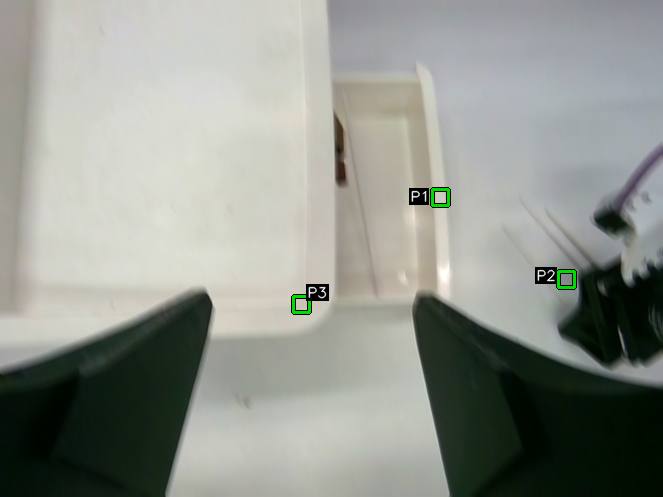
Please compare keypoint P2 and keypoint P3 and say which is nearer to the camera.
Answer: keypoint P3
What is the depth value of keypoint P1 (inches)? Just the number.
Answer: 16.8
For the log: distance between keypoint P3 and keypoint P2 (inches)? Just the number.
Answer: 15.9
